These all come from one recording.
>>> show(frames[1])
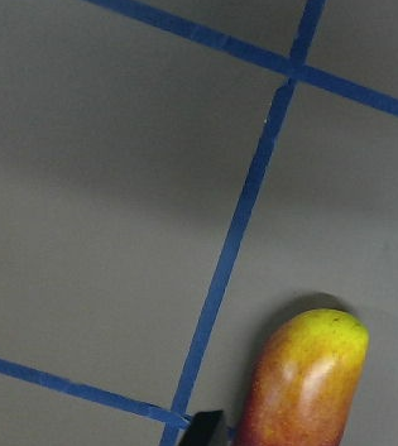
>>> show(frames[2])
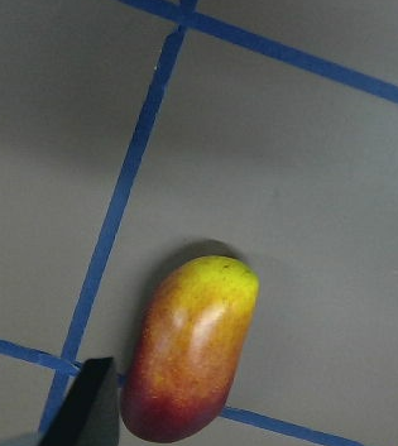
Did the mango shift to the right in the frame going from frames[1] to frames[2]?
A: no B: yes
A
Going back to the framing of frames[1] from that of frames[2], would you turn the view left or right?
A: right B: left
B
